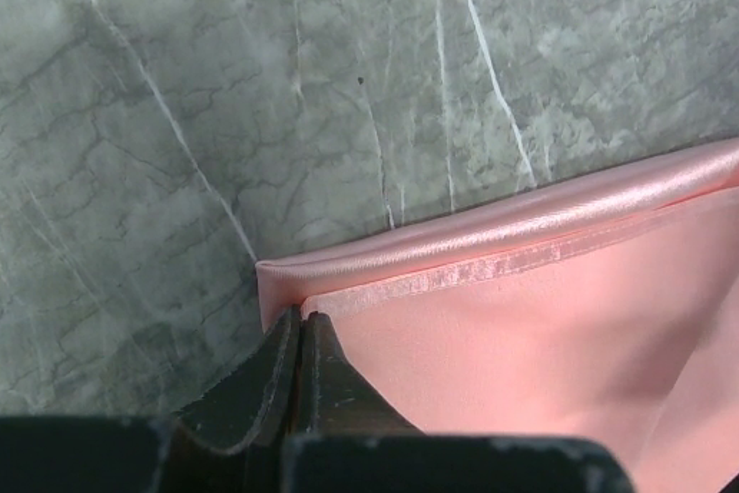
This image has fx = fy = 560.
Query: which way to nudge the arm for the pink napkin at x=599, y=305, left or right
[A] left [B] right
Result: [B] right
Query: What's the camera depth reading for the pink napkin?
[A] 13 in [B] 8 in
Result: [B] 8 in
